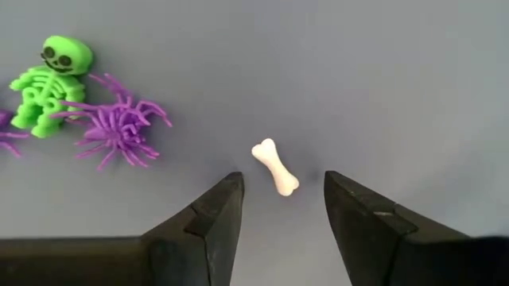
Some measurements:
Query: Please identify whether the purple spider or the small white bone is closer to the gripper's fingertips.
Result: the small white bone
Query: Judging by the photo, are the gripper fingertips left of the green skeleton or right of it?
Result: right
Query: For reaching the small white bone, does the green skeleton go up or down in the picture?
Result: down
